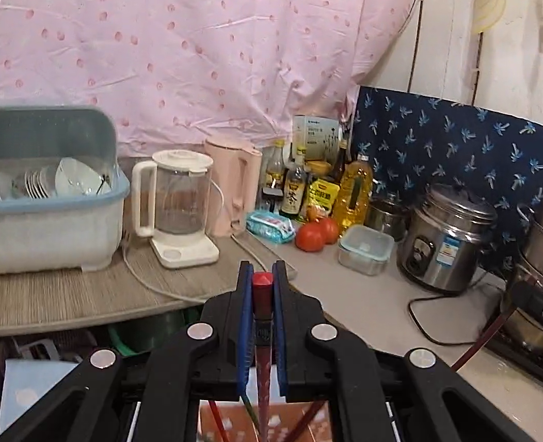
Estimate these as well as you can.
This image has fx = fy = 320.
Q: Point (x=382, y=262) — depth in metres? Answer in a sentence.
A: In camera coordinates, point (x=382, y=262) has a depth of 0.800m.
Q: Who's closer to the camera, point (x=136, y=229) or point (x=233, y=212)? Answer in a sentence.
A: In this photo, of point (x=136, y=229) and point (x=233, y=212), the one closer to the camera is point (x=136, y=229).
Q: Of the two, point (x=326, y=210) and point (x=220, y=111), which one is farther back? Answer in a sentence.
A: Of point (x=326, y=210) and point (x=220, y=111), the one with the larger depth is point (x=326, y=210).
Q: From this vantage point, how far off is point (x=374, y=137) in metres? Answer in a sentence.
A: The range from the camera to point (x=374, y=137) is 1.192m.
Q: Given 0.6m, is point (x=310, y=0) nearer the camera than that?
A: no
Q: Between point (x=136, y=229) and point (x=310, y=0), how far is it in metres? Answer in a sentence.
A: The segment joining point (x=310, y=0) and point (x=136, y=229) has a length of 0.903m.
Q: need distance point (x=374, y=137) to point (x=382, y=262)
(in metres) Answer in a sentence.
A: The segment joining point (x=374, y=137) and point (x=382, y=262) has a length of 0.602m.
